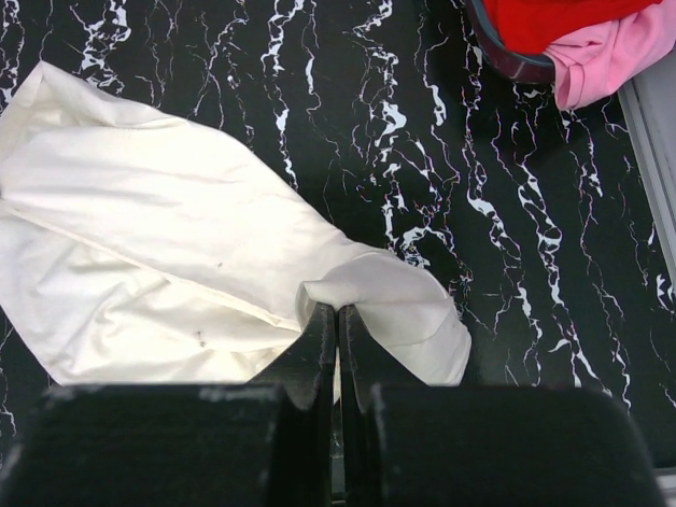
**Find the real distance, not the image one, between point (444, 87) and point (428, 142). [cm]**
7 centimeters.

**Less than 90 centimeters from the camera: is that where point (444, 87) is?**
Yes.

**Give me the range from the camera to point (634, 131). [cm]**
46 centimeters.

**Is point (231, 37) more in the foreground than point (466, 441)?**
No.

